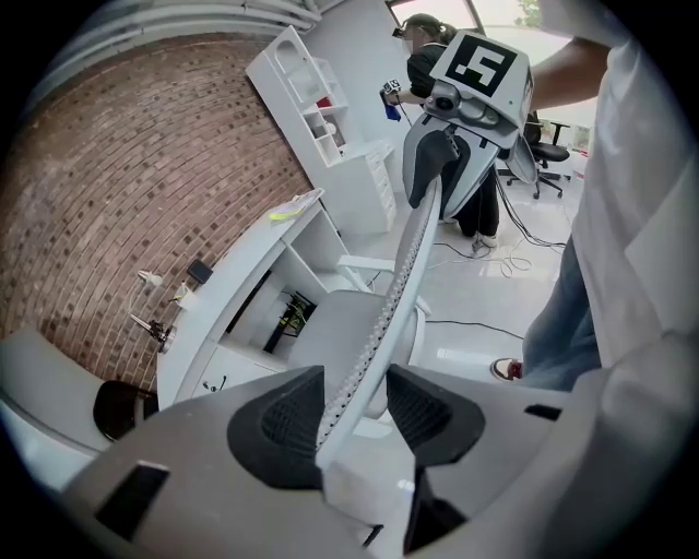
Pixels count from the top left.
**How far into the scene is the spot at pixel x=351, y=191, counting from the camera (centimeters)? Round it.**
137

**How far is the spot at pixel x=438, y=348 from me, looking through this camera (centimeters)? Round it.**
79

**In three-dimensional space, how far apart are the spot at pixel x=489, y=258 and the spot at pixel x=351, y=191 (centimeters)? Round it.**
124

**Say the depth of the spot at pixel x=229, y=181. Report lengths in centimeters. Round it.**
87

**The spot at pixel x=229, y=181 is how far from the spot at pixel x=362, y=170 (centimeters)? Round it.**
98

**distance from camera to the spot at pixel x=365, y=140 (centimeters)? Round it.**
169

